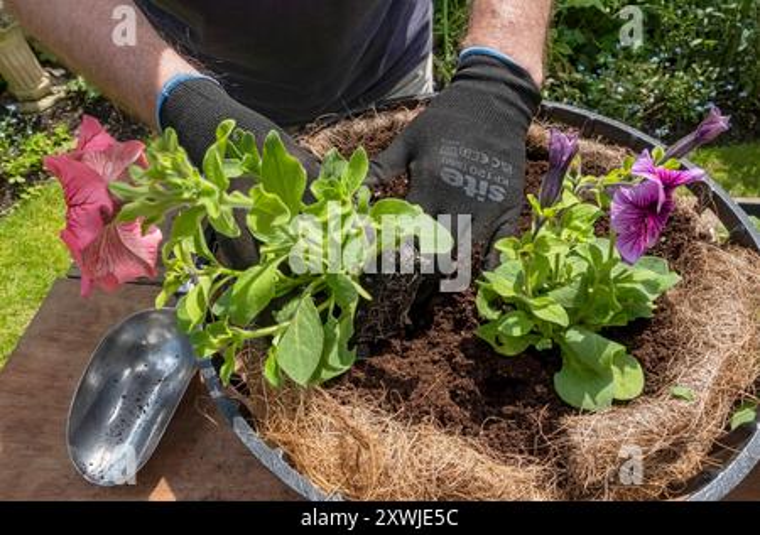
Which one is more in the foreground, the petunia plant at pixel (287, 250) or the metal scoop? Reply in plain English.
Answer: Should be the petunia plant.
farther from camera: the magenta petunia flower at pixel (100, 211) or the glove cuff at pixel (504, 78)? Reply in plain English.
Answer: The glove cuff.
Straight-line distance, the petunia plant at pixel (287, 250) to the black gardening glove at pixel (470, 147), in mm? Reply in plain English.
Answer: approx 205 millimetres
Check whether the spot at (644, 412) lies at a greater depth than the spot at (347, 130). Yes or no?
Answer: no
